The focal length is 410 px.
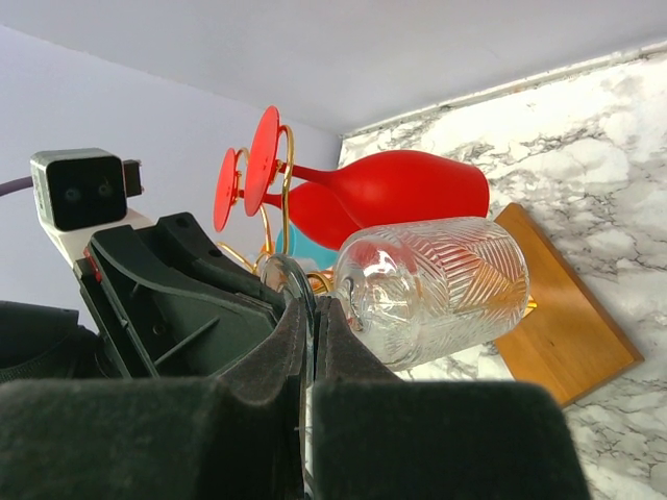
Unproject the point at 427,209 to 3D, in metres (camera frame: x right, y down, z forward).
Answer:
(0.063, -0.030, 0.281)

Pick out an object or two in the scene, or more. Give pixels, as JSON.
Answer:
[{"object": "bowl", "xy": [317, 253]}]

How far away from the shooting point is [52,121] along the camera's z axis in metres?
0.716

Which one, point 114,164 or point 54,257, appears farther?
point 54,257

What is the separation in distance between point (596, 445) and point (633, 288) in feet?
0.508

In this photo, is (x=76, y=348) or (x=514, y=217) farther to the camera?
(x=514, y=217)

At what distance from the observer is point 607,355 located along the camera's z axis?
0.374 meters

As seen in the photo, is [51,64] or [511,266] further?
[51,64]

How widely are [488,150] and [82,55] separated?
721 millimetres

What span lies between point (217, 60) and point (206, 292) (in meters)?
0.627

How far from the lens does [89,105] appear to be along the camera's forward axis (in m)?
0.740

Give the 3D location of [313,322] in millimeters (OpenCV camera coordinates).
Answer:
(-7, 20, 117)

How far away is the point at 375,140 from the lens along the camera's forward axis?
82.0cm

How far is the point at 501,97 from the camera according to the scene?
1.836 ft

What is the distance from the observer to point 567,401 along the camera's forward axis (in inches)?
15.74

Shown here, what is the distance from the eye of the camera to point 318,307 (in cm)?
13.1

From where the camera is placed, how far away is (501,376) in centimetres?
48.8

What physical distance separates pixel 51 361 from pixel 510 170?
51.7 centimetres
